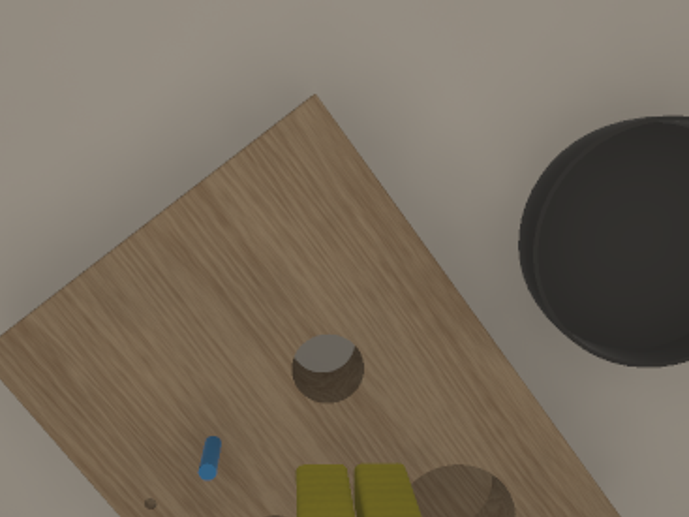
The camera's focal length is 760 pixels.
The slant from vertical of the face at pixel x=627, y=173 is 90 degrees.
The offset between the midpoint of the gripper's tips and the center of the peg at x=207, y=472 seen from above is 6 cm.
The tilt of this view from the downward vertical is 12 degrees.
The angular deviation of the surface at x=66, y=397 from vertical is 90 degrees.
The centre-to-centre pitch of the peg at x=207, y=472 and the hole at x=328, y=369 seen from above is 5 cm.
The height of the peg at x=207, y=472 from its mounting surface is 2 cm.
